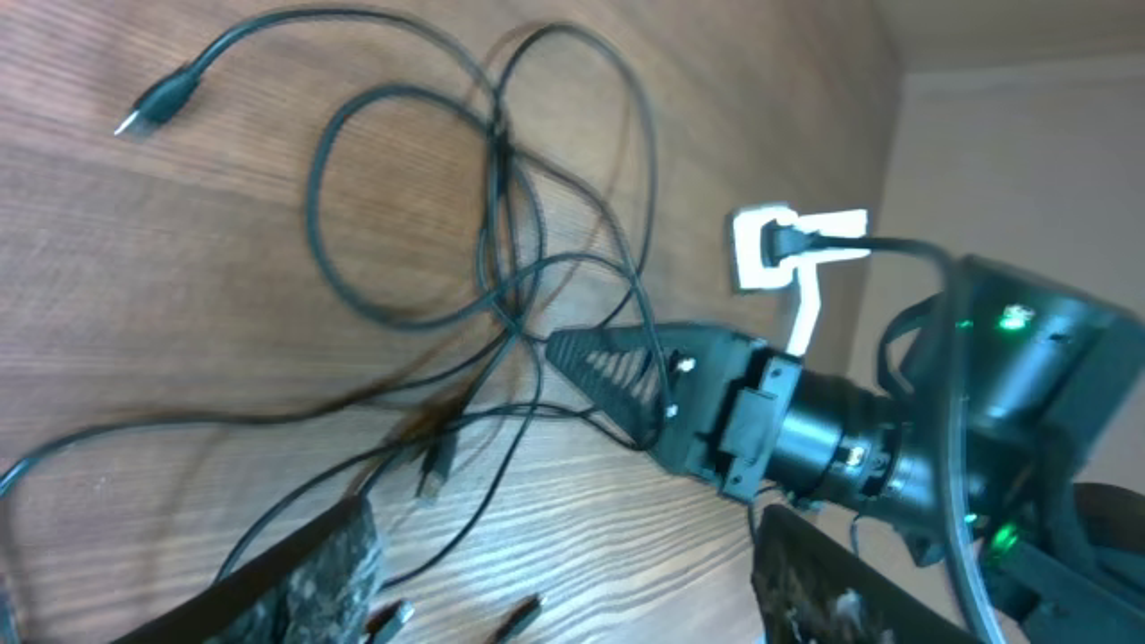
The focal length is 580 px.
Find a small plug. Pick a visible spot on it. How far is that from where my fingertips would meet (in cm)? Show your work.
Where the fingertips would meet: at (567, 529), depth ≈ 9.5 cm
Small plug: at (165, 97), depth ≈ 18.0 cm
Forward = object depth - fingertip depth = 18.0 - 9.5 = 8.5 cm
Right of the fingertips ≈ -12.7 cm
Down from the fingertips ≈ -10.5 cm
Straight-line distance = sqrt(forward^2 + right^2 + down^2) = sqrt(8.5^2 + (-12.7)^2 + (-10.5)^2) = 18.5 cm
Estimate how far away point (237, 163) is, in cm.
20.0
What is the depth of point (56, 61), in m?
0.162
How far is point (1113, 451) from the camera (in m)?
0.657
